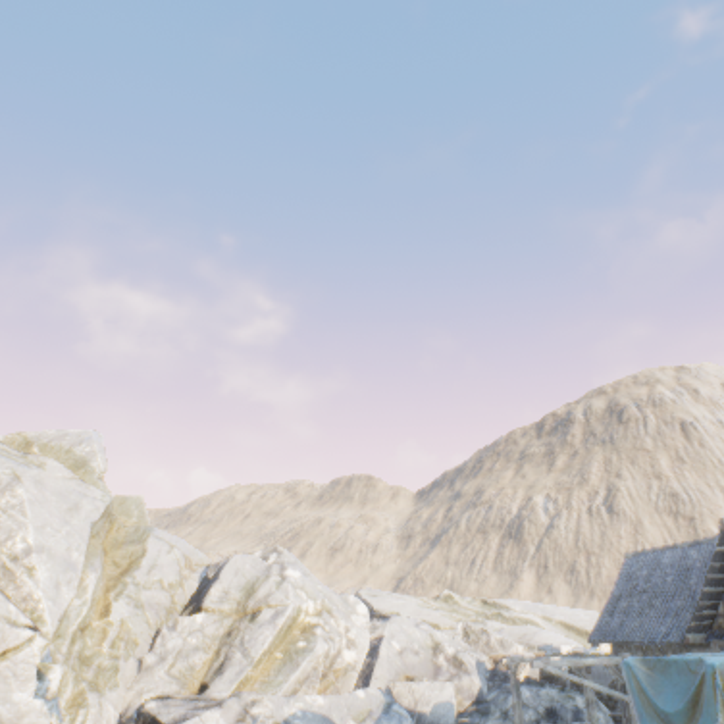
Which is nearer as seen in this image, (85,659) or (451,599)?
(85,659)

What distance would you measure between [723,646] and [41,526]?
22273 millimetres

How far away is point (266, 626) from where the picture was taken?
23.9m

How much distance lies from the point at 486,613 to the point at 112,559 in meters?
23.3

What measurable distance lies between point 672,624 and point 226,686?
1455 cm

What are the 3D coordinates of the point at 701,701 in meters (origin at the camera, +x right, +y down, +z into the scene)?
(7.64, 7.50, 13.78)

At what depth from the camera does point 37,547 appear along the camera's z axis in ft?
73.7

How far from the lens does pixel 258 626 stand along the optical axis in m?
24.0

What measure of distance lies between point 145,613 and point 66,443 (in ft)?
27.4

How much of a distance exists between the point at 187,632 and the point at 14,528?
23.2 feet

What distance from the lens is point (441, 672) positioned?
87.1 feet

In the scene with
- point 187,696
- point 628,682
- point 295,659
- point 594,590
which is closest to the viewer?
point 628,682

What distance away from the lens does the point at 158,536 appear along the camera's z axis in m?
28.4

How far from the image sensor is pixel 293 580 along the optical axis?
26.9m

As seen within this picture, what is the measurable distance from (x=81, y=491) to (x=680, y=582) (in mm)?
22843

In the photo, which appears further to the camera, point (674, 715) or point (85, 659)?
point (85, 659)

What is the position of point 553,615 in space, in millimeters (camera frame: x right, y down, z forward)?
(12170, 15591, 38926)

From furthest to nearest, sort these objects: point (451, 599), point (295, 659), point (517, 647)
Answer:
point (451, 599)
point (517, 647)
point (295, 659)

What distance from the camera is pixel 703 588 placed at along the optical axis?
1752 centimetres

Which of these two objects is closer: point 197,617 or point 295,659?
point 295,659

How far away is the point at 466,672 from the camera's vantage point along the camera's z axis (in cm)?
2653

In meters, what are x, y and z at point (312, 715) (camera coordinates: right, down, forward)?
(-1.39, 11.10, 20.84)

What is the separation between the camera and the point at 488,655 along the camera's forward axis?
29.5 m
